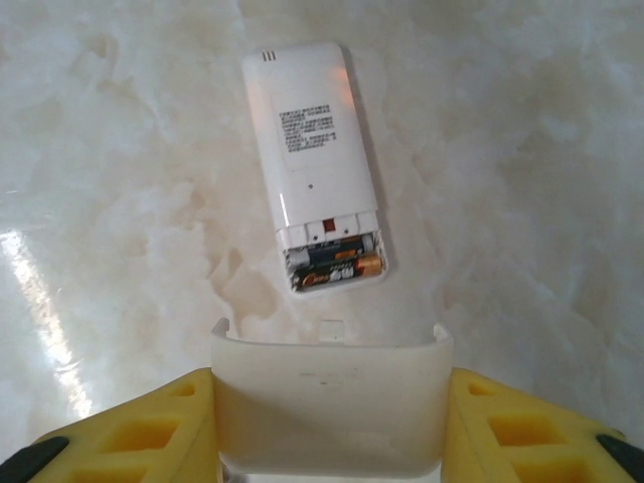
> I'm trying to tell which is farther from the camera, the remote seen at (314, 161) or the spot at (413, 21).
the spot at (413, 21)
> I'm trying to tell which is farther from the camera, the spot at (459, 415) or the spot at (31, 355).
the spot at (31, 355)
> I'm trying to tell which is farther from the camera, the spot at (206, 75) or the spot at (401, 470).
the spot at (206, 75)
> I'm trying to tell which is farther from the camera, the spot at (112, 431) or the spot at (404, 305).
the spot at (404, 305)
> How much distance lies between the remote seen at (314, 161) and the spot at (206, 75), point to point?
~0.078 metres
